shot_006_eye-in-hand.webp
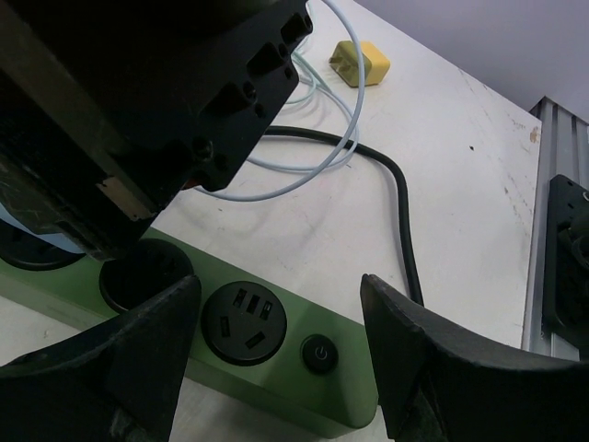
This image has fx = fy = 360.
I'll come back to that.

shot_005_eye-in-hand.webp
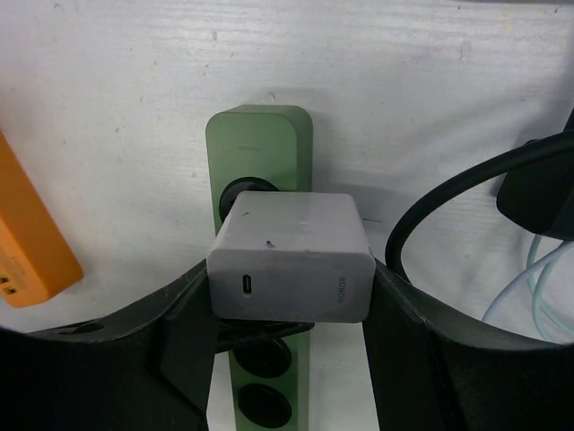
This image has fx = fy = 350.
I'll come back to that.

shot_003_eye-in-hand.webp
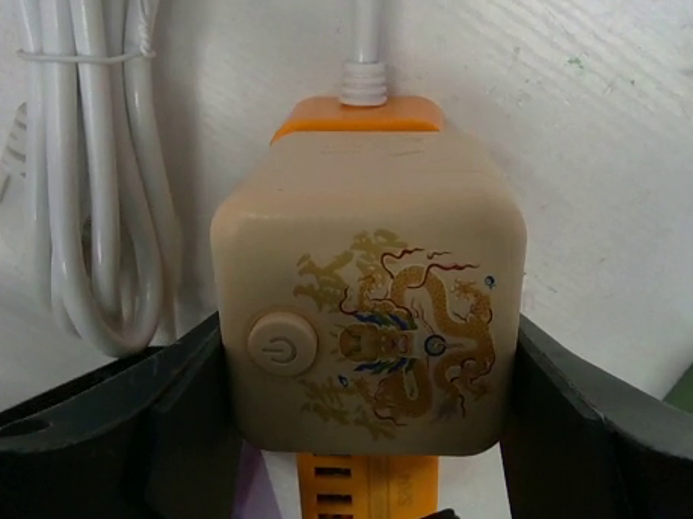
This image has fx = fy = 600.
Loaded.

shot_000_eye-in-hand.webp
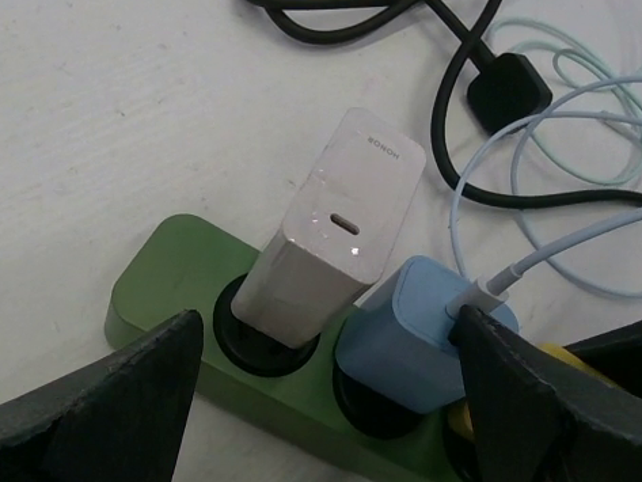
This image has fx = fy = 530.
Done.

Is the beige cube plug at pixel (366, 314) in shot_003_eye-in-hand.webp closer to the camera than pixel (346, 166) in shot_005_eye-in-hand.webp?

Yep

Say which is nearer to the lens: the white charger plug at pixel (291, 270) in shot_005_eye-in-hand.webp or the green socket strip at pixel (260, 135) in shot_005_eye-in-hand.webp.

The white charger plug

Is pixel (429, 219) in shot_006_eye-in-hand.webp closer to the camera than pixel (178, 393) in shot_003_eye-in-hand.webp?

Nope

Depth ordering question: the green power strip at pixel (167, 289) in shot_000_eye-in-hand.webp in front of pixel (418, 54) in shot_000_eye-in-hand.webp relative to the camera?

Yep

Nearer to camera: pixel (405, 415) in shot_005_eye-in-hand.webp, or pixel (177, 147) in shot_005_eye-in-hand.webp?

Pixel (405, 415) in shot_005_eye-in-hand.webp

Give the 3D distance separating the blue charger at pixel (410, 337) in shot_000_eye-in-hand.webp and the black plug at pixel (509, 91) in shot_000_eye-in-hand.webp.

17.5 centimetres

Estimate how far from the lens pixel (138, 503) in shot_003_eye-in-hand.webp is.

7.6 centimetres

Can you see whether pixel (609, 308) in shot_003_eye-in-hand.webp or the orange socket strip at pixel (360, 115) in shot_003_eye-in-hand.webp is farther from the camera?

Pixel (609, 308) in shot_003_eye-in-hand.webp

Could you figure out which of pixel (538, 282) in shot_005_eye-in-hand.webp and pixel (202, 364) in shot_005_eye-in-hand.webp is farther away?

Pixel (538, 282) in shot_005_eye-in-hand.webp

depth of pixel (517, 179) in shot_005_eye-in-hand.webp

15.0 centimetres

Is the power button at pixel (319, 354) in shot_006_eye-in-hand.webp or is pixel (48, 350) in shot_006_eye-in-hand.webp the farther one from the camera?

The power button at pixel (319, 354) in shot_006_eye-in-hand.webp

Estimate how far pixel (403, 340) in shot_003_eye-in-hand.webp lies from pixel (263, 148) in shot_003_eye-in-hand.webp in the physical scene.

10.1 centimetres

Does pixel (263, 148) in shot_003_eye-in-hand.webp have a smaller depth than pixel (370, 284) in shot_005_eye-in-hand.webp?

Nope

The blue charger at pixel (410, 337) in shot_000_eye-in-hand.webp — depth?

14.5 centimetres

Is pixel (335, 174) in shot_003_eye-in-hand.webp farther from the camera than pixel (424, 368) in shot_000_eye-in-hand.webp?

Nope

